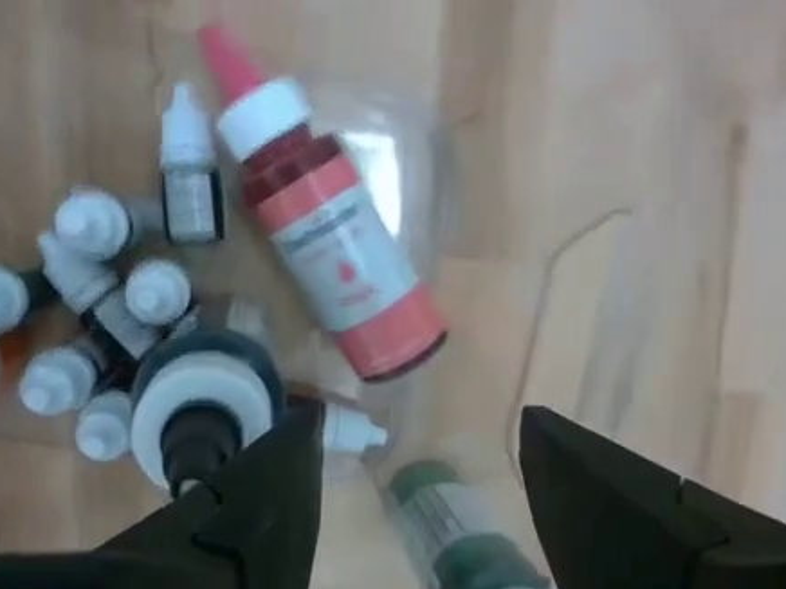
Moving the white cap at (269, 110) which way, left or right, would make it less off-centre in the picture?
right
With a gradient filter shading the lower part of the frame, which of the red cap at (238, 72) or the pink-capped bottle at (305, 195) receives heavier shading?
the pink-capped bottle
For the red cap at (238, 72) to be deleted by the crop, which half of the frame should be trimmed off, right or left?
left
